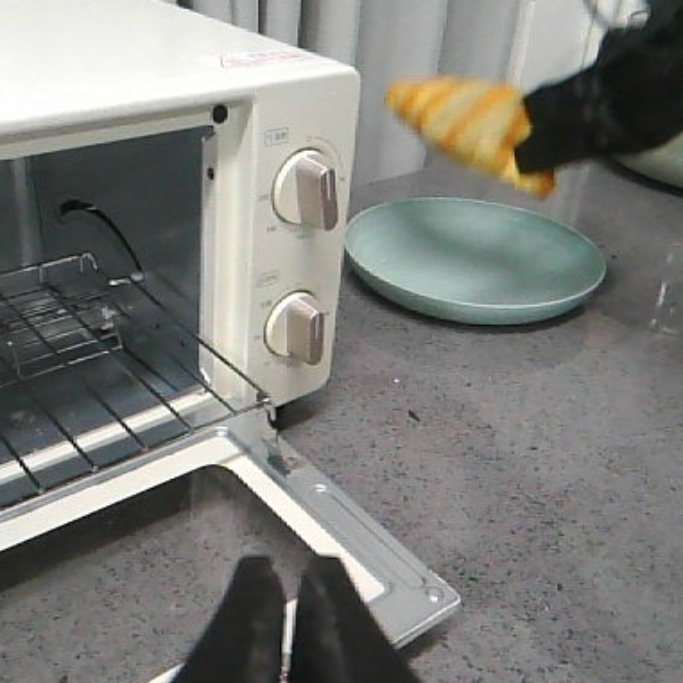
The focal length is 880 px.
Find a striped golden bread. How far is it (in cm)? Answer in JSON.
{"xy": [474, 119], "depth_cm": 58.0}
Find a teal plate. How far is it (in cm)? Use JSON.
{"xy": [458, 260], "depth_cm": 69.4}
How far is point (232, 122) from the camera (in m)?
0.374
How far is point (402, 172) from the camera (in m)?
0.891
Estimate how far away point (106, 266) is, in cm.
50.1
